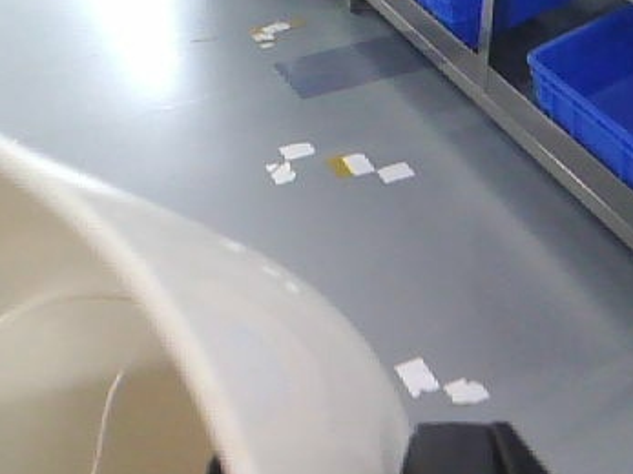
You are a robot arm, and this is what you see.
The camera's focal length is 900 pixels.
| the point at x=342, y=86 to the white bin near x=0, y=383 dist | 1.9 m |
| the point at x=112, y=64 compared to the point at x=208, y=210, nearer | the point at x=208, y=210 |
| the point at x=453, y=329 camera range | 1.4 m |
